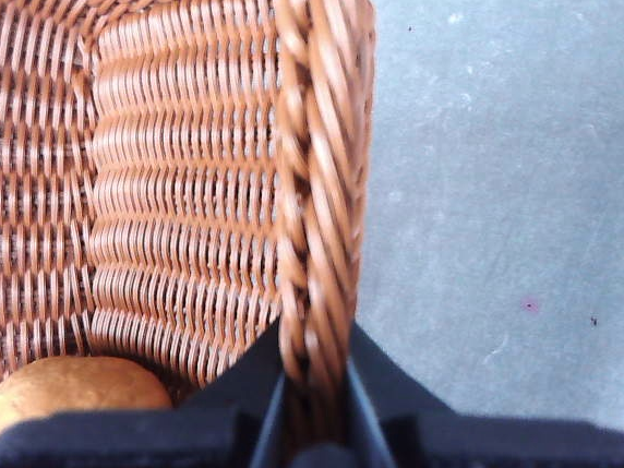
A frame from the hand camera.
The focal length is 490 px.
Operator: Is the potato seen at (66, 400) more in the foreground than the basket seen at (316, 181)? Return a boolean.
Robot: False
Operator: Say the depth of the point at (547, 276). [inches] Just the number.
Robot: 12.6
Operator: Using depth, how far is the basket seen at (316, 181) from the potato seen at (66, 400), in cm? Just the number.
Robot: 13.2
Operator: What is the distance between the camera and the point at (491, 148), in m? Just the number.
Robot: 0.372
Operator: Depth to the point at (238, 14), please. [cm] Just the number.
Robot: 17.2
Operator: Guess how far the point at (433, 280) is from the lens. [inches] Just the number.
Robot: 13.6
